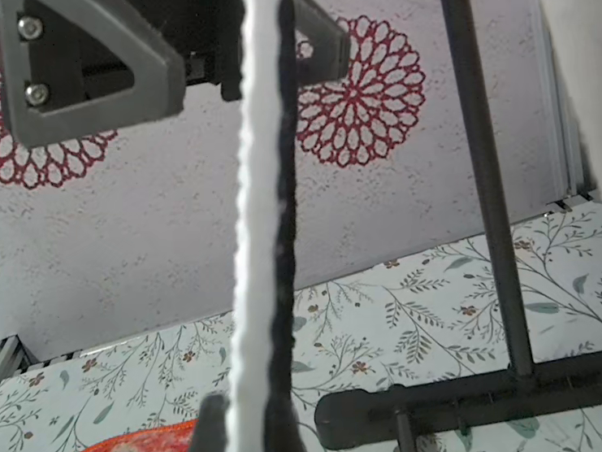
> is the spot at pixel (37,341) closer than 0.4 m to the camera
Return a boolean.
False
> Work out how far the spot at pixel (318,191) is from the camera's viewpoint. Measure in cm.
68.8 cm from the camera.
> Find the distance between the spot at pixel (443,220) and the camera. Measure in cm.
Looks like 72.6 cm.
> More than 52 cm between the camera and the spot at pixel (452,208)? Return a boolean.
True
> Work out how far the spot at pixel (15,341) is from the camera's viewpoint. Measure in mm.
Roughly 717 mm from the viewpoint.
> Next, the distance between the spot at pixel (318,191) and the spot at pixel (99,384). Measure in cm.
It comes to 32.1 cm.
